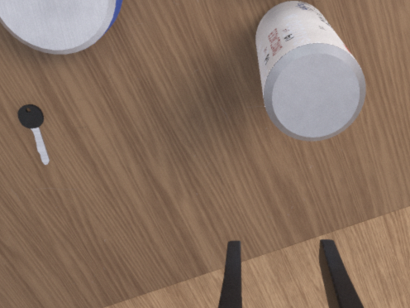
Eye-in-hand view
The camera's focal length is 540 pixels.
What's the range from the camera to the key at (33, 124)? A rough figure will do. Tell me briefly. About 44 cm.
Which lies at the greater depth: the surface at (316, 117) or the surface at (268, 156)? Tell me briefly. The surface at (268, 156) is farther.
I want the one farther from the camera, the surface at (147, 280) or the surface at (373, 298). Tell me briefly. The surface at (373, 298).
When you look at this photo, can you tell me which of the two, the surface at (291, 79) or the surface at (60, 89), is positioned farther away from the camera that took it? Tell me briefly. The surface at (60, 89), I'd say.
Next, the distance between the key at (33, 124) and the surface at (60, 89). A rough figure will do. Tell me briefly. Straight line: 4 cm.
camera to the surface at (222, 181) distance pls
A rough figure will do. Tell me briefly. Somewhere near 45 cm.
